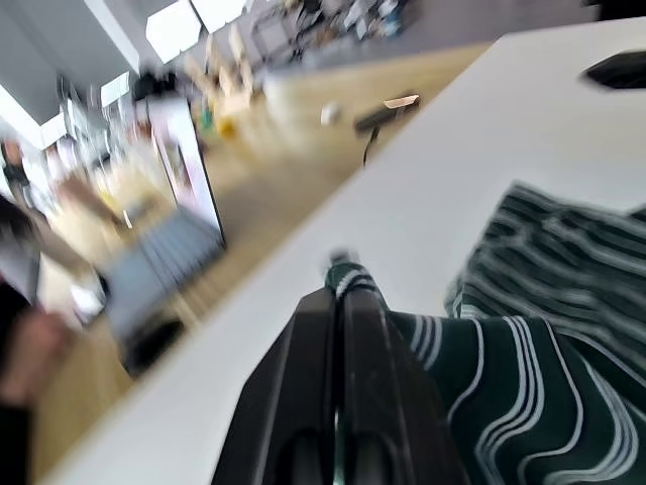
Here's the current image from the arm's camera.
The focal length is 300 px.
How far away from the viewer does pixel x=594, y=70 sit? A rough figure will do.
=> approx. 29cm
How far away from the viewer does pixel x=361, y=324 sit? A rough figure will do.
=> approx. 7cm
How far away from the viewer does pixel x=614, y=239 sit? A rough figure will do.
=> approx. 27cm
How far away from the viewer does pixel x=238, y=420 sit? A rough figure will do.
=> approx. 6cm
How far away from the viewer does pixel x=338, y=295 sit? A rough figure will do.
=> approx. 8cm
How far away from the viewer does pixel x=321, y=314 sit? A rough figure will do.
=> approx. 7cm
